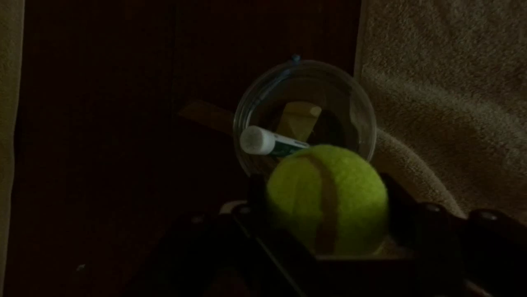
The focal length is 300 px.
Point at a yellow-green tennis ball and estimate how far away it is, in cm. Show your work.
Pixel: (326, 190)
Endpoints: (267, 199), (387, 200)
Apparent span = √((387 − 267)² + (200 − 199)²) = 120 px
Actual span ≈ 5.4 cm
Distance from the camera = focal length × actual span ÷ apparent span = 300 × 5.4 ÷ 120 = 13.5 cm
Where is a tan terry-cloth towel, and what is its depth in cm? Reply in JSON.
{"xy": [441, 62], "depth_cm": 29.3}
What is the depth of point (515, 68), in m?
0.287
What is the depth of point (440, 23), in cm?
29.4
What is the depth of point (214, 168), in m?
0.310
